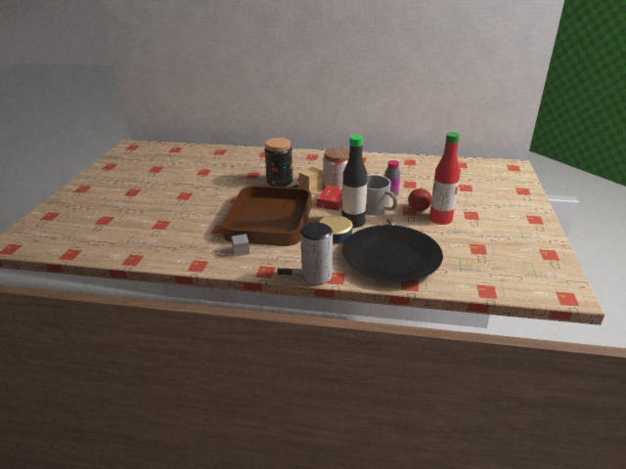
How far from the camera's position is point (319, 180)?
141.2 centimetres

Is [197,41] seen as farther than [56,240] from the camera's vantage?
Yes

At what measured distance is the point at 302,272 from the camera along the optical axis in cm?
106.2

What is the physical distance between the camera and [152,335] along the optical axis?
869 millimetres

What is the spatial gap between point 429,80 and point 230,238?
841 mm

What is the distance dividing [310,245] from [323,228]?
0.160ft

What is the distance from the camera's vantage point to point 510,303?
100.0 cm

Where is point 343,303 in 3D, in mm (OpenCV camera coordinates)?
(132, 295, 2116)

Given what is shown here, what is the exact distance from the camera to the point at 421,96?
1.596 m

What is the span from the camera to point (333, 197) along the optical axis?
1333 millimetres

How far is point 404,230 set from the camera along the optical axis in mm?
1204

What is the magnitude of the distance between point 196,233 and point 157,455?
0.516 m

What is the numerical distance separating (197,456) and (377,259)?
0.578m

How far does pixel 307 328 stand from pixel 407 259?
40.9 centimetres

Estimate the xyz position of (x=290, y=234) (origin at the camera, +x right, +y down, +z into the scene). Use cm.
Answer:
(-5.2, -0.1, 117.2)

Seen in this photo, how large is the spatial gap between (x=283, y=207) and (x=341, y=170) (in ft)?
0.651

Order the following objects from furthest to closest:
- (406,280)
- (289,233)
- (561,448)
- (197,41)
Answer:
1. (197,41)
2. (289,233)
3. (406,280)
4. (561,448)

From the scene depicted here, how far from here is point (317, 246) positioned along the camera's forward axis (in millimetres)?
1002

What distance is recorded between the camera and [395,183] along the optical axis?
4.482 feet

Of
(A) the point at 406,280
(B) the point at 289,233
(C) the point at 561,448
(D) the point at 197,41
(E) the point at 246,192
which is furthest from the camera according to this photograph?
(D) the point at 197,41

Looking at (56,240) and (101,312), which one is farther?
(56,240)

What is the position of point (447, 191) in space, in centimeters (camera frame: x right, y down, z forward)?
(32.9, -10.4, 120.9)
